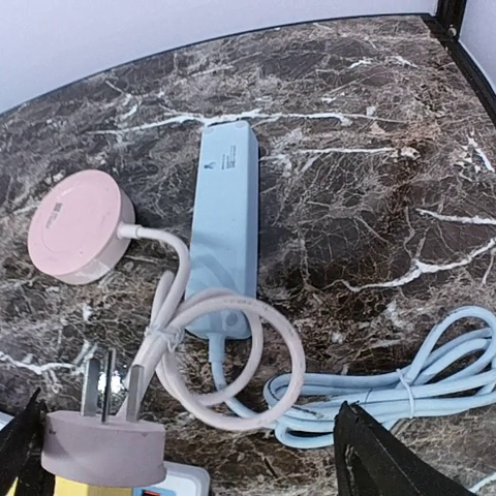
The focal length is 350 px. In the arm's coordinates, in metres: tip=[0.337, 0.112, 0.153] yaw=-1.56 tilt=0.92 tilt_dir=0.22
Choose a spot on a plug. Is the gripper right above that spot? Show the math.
Plug: at (112, 452)
Where the gripper would land: (250, 418)
Error right in the image ≈ -0.016 m
Error up in the image ≈ -0.006 m
Image right, in the arm's axes = (cos(yaw), sin(yaw)) = (cos(-1.56), sin(-1.56)) = (0.011, -1.000)
Image up, in the arm's axes = (-sin(yaw), cos(yaw)) = (1.000, 0.011)
Move = error right × image right + error up × image up = -0.016 × (0.011, -1.000) + (-0.006) × (1.000, 0.011) = (-0.006, 0.016) m
New position = tip + move = (0.337, 0.112) + (-0.006, 0.016) = (0.331, 0.128) m
Length of the move = √((-0.006)² + 0.016²) = 0.017 m
Lined up (within 0.02 m)? 0.017 < 0.02, so yes
